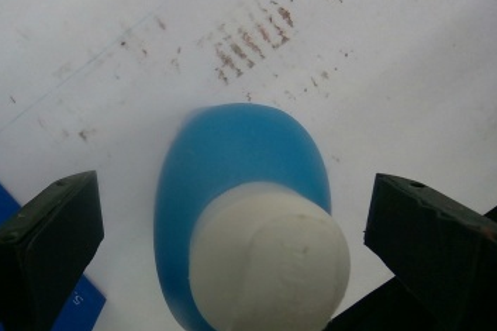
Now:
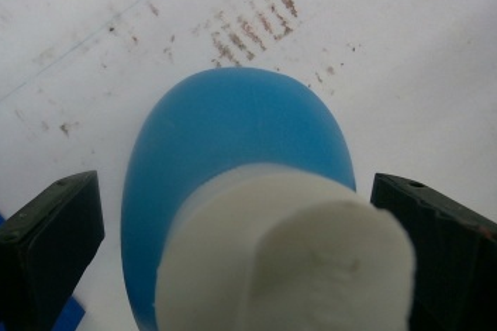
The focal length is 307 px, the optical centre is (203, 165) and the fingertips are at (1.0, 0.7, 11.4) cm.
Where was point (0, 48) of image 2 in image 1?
[23, 64]
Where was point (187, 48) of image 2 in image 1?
[193, 59]
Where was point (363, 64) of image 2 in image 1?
[355, 68]
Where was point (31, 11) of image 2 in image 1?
[50, 30]
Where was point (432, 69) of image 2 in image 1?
[420, 71]
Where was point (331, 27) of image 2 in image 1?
[325, 35]
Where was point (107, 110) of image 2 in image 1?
[121, 117]
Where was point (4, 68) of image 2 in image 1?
[27, 81]
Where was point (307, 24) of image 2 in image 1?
[303, 33]
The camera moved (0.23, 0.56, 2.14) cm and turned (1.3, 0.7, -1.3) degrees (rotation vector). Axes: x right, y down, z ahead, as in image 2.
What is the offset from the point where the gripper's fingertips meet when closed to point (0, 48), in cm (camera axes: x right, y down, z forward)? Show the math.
Match in image 1: (23, 64)
Lens distortion: small
Corrected for the turn = (23, 64) rotated by (-1.3, -0.7, 1.3) degrees = (22, 67)
Disparity in x = 22 - 0 = 22 px
Pixels from centre = 22 - 203 = -181 px
Depth = (focal length * move right - pixels from centre * move ahead) / disparity = (307 * 0.23 - (-181) * 2.14) / 22 = (70.61 - (-387.34)) / 22 = 457.95 / 22 = 20.8 cm
Right of the camera ~ -13.9 cm
Down from the camera ~ -8.0 cm
Offset = (right, down, depth) - fingertips = (-13.9, -8.0, 20.8) - (1.0, 0.7, 11.4) = (-14.9, -8.7, 9.4) cm
Would the fingertips close on that exact spot? no
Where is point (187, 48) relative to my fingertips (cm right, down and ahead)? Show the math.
Match in image 1: (193, 59)
Lens distortion: small
Corrected for the turn = (193, 59) rotated by (-1.3, -0.7, 1.3) degrees = (192, 66)
Disparity in y = 66 - 48 = 18 px
Pixels from centre = 66 - 165 = -99 px
Depth = (focal length * move down - pixels from centre * move ahead) / disparity = (307 * 0.56 - (-99) * 2.14) / 18 = (171.92 - (-211.86)) / 18 = 383.78 / 18 = 21.3 cm
Right of the camera = (x - centre x) * depth / focal length = (187 - 203) * 21.3 / 307 = -1.1 cm
Down from the camera = (y - centre y) * depth / focal length = (48 - 165) * 21.3 / 307 = -8.1 cm
Offset = (right, down, depth) - fingertips = (-1.1, -8.1, 21.3) - (1.0, 0.7, 11.4) = (-2.1, -8.8, 9.9) cm
Would the fingertips close on that exact spot? no
